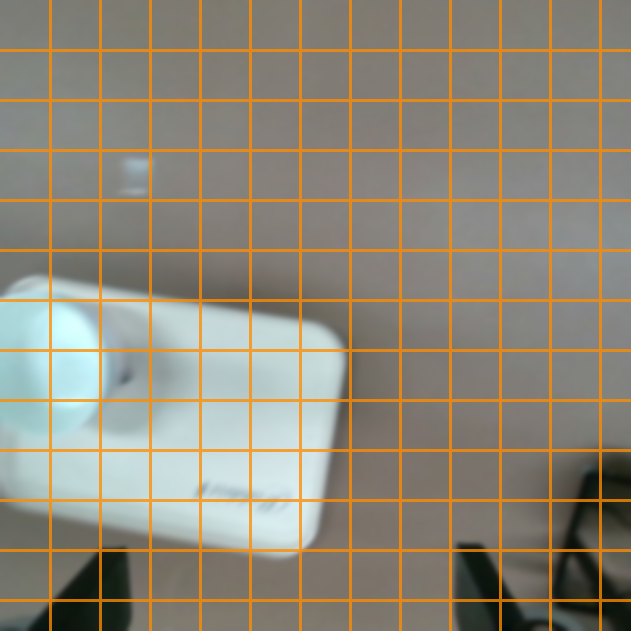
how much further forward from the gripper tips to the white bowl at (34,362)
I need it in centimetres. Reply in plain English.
The remaining forward travel before the fingers are even with the white bowl at (34,362) is 32.3 cm.
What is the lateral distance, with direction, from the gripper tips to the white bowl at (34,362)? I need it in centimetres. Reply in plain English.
Compared with the fingertips, the white bowl at (34,362) sits off to the side by 25.1 cm left.
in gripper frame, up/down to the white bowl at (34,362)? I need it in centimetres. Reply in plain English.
In the tool frame, the up-or-down offset from the tool line to the white bowl at (34,362) is 2.0 cm up.
